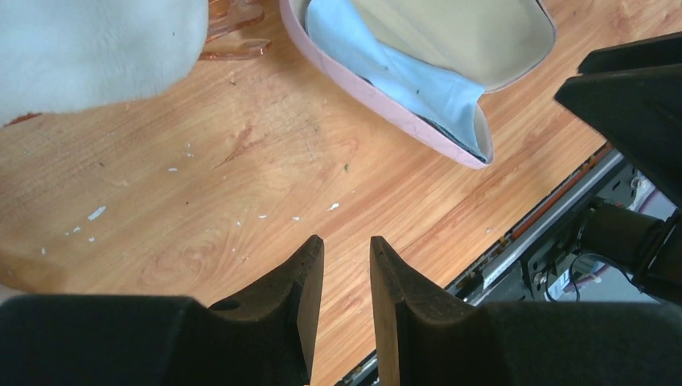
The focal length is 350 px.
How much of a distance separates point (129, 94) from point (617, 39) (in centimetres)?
40.3

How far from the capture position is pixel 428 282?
0.305ft

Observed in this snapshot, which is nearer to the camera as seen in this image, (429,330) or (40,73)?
(429,330)

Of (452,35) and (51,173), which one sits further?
(452,35)

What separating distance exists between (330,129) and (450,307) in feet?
0.49

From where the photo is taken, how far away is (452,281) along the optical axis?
12.59 inches

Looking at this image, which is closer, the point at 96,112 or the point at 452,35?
the point at 96,112

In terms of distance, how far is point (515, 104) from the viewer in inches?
11.00

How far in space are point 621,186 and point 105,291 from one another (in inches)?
19.64

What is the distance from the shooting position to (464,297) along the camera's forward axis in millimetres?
333

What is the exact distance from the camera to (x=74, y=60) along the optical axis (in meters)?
0.08

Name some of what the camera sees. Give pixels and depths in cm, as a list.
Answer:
- white fabric (96, 41): 7.8 cm

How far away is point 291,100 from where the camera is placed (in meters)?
0.19

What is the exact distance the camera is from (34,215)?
0.15 meters

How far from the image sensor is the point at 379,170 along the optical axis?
0.23 meters

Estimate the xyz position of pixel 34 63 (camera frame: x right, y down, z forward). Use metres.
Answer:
(-0.066, -0.028, 0.072)

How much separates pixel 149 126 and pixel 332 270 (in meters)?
0.14

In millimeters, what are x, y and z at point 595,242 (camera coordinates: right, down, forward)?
(260, 48, 360)
